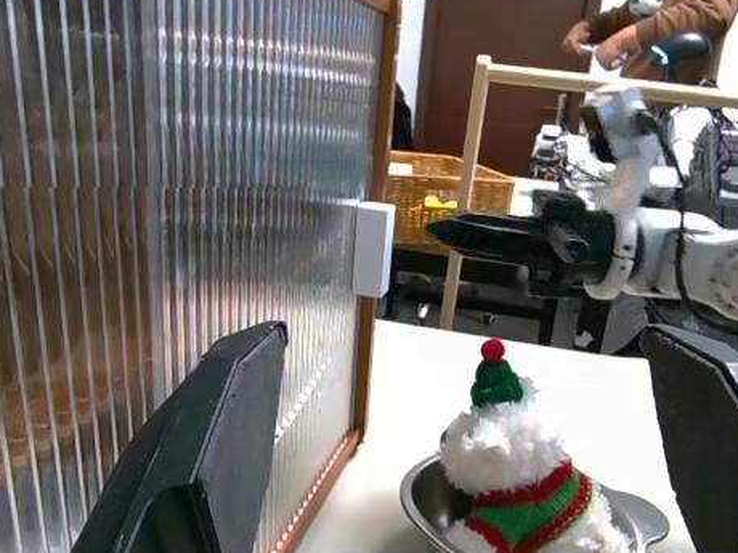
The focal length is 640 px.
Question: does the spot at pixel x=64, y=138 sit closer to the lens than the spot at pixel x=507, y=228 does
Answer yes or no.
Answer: yes

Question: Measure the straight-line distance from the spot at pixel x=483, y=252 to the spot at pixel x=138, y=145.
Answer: 25.4 cm

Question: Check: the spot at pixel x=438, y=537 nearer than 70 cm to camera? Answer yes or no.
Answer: yes

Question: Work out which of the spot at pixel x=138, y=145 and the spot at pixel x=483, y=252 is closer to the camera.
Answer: the spot at pixel x=138, y=145

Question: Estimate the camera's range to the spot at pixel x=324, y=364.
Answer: 39.7 cm

